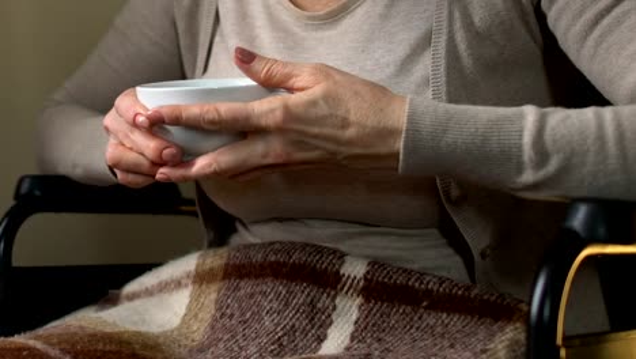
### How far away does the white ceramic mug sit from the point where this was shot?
1037 mm

